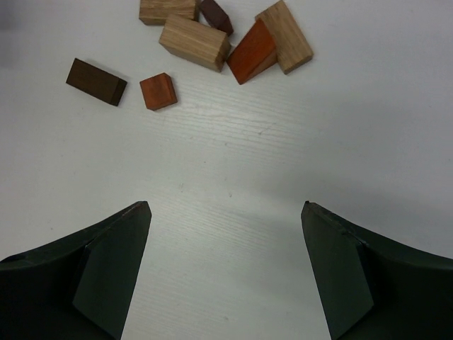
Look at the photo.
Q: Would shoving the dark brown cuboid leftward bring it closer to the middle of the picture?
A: no
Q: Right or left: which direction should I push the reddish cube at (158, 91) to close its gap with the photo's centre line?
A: right
